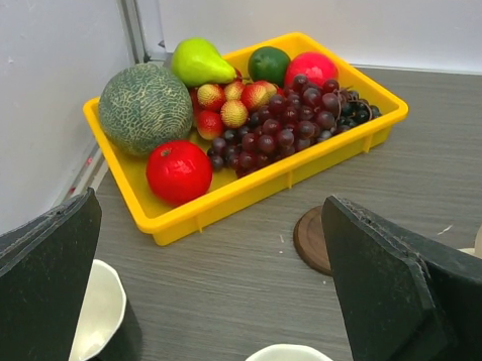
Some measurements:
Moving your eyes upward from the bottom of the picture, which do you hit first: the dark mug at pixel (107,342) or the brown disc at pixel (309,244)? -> the dark mug
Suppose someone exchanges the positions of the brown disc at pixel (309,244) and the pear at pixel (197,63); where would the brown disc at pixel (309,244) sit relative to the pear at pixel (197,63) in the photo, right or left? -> left
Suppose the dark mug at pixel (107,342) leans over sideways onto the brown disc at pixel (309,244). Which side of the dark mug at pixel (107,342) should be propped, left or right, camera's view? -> right
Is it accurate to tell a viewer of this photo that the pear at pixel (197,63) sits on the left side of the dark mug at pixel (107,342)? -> no
